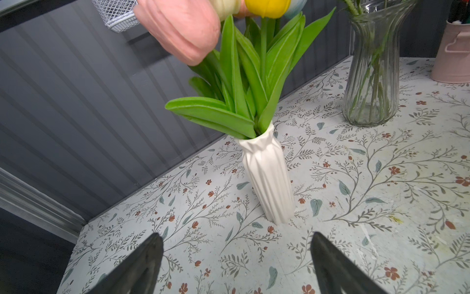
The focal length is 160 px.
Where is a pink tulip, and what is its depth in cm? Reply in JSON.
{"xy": [183, 22], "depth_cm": 9.5}
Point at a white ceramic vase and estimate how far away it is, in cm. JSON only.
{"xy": [263, 156], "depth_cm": 20.8}
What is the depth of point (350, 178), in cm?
30.6
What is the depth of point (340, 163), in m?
0.34
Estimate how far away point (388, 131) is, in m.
0.35
